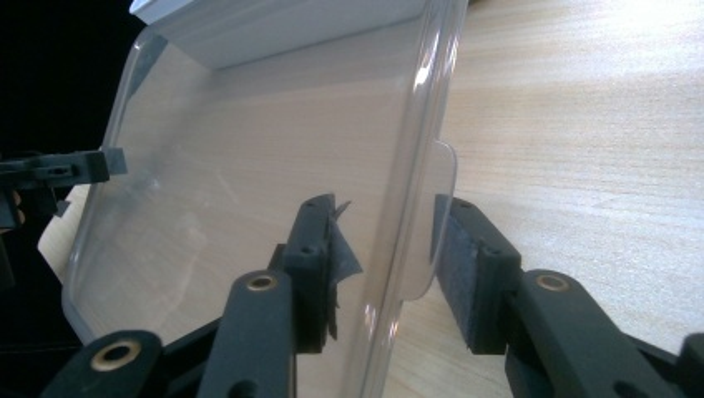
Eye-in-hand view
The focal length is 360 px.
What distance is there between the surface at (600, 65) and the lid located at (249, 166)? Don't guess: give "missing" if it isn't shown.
18.5 centimetres
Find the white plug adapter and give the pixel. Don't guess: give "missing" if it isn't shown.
missing
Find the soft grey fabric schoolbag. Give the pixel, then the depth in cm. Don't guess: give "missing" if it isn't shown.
missing
